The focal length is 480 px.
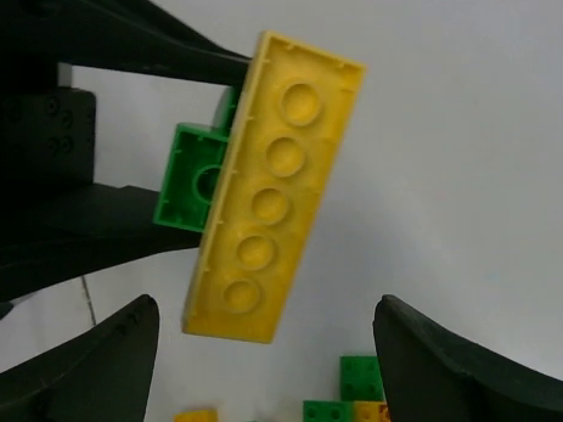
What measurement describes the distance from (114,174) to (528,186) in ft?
1.287

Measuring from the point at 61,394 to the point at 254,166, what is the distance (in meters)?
0.086

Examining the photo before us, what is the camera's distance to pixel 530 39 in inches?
15.40

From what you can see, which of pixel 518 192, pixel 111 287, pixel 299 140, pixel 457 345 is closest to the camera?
pixel 457 345

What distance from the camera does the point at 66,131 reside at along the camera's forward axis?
18.0 cm

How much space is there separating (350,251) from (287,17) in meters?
0.258

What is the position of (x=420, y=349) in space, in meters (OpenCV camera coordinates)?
(0.030, 0.030, 0.103)

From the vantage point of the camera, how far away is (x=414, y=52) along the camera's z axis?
0.427m

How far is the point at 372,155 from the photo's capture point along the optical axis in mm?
408

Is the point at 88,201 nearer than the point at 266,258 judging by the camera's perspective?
No

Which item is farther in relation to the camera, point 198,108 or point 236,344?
point 198,108

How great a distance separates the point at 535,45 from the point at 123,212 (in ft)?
1.191

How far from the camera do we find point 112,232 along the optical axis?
0.156 m

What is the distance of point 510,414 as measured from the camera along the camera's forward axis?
0.065 metres

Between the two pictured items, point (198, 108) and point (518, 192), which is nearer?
point (518, 192)

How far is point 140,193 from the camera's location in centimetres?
19.2

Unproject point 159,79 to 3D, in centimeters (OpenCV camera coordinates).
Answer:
(-13.5, -14.5, 53.2)

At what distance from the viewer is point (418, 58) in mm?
422

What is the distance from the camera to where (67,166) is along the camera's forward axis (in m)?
0.185

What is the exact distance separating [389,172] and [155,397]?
27.8 centimetres

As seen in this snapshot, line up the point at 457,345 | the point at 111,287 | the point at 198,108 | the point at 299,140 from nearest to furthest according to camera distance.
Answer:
the point at 457,345 → the point at 299,140 → the point at 111,287 → the point at 198,108

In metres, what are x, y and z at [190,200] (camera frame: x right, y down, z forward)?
(-0.030, -0.003, 0.157)

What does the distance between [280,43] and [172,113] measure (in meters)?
0.394
